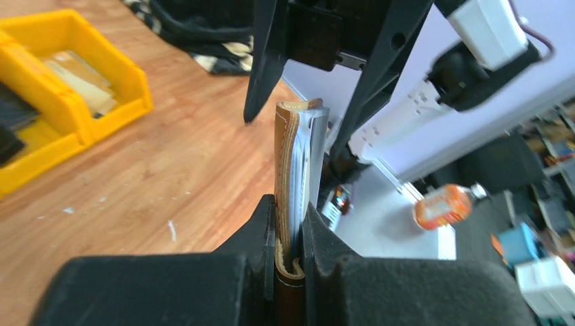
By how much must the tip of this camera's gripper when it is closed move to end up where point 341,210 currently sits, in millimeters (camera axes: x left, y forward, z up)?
(-122, 579, -93)

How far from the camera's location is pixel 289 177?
0.105 m

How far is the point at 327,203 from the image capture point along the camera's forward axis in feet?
2.319

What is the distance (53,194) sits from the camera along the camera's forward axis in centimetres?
38.2

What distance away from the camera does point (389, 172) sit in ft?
3.154

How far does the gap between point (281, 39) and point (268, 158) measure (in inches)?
18.16

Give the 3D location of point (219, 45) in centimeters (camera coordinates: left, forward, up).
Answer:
(17.3, 68.9, 28.3)

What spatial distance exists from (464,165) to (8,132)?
2.968 metres

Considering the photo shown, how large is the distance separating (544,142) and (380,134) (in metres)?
5.685

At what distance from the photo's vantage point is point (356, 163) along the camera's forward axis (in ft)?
1.992

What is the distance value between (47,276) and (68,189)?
0.371 feet

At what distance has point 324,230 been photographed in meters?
0.099

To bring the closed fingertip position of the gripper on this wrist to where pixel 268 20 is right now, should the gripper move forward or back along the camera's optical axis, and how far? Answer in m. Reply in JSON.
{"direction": "forward", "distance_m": 0.036}

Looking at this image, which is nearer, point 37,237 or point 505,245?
point 37,237

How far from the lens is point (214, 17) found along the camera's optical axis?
645mm

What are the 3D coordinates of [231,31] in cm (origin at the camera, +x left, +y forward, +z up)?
(14.1, 67.4, 31.0)

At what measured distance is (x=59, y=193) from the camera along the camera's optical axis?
1.265 ft

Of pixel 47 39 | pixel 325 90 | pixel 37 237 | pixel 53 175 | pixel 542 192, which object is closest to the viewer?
pixel 37 237

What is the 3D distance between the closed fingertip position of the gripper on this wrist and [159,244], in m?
0.357

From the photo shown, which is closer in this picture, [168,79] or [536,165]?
[168,79]

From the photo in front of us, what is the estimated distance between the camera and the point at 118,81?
0.486 m

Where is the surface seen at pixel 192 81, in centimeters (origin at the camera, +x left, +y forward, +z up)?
(21.7, 63.4, 18.3)

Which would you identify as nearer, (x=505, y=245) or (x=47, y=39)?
(x=47, y=39)

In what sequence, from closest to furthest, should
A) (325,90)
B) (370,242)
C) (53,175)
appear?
(53,175), (370,242), (325,90)

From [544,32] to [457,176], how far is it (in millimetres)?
2150

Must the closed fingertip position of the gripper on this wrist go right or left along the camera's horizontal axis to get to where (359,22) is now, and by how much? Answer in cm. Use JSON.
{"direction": "right", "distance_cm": 4.6}

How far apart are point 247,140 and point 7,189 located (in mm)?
396
